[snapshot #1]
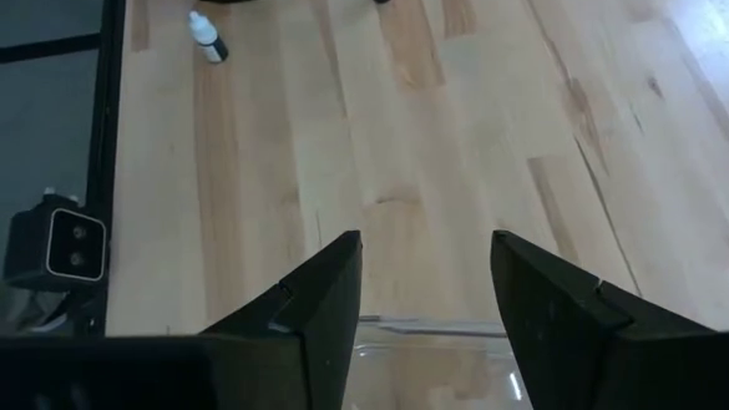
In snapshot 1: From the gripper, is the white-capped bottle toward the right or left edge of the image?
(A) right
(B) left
B
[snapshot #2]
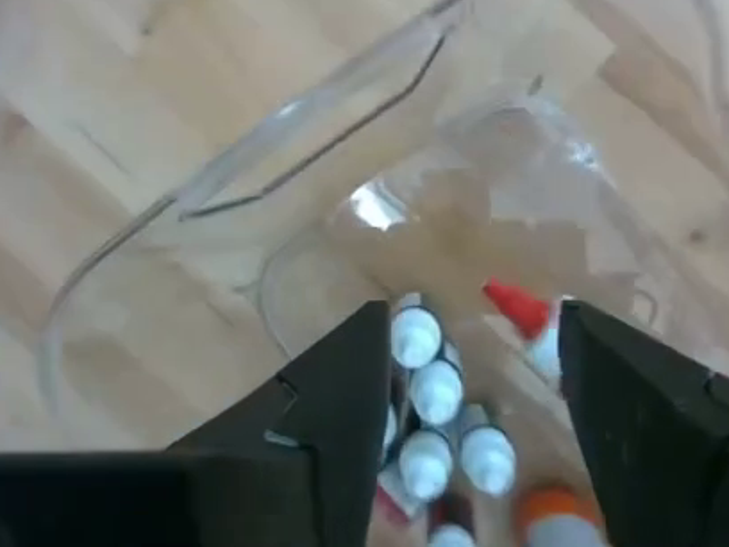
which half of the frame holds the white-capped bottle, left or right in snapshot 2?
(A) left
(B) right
B
